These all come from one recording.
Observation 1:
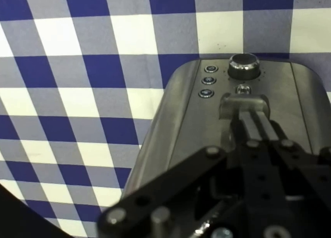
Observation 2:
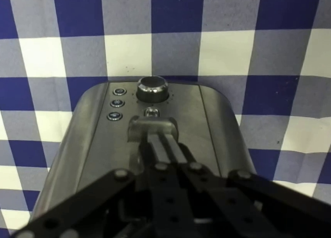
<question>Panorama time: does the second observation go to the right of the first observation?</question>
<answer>yes</answer>
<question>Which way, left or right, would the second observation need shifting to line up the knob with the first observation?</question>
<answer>right</answer>
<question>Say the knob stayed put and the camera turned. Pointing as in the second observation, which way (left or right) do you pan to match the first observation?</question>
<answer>left</answer>
